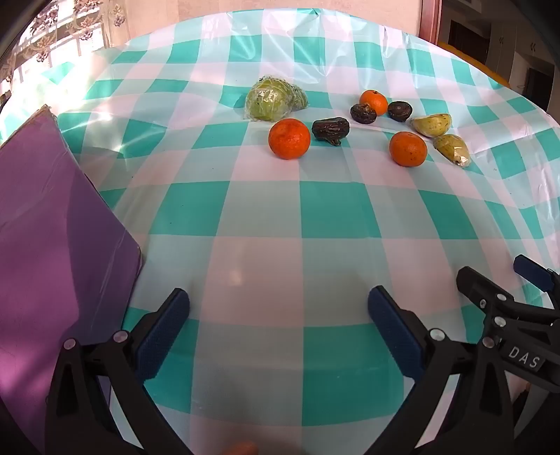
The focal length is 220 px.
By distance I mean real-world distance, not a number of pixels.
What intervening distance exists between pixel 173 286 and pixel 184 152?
153 millimetres

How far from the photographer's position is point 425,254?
129 millimetres

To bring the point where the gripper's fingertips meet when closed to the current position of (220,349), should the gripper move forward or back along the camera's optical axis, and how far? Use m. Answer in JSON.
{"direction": "back", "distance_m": 0.033}

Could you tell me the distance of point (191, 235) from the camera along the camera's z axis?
5.56 inches

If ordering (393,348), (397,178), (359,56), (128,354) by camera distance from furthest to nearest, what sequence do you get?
(359,56) → (397,178) → (393,348) → (128,354)

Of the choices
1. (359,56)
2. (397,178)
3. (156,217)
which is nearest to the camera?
(156,217)

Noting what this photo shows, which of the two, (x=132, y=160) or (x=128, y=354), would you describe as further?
(x=132, y=160)

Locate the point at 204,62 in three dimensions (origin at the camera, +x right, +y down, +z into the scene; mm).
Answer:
(-130, -288, 272)

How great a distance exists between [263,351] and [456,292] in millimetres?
135

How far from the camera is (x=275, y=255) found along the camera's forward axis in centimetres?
13.2

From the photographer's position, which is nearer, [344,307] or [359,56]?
[344,307]

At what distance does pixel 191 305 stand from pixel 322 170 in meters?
0.15

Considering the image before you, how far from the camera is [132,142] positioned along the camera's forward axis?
213mm

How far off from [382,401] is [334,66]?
1.389ft

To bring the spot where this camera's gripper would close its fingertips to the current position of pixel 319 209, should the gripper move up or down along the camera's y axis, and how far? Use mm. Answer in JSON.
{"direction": "up", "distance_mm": 50}

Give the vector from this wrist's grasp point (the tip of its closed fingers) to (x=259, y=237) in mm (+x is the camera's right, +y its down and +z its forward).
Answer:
(-12, -30, 9)

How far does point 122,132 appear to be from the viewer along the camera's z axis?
199 millimetres

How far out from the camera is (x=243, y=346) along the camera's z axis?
99mm

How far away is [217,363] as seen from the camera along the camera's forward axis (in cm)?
9.3

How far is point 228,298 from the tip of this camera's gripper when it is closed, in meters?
0.03

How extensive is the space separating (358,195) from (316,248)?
0.06 m

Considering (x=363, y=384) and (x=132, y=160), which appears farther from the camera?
(x=132, y=160)

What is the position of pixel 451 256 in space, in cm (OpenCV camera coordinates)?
(13.4, 2.0, 12.7)

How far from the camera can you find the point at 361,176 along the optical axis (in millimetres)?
178

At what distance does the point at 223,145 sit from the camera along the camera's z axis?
0.21 meters

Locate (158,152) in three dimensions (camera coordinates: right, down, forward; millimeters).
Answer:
(-141, -89, 211)

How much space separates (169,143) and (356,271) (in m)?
0.24
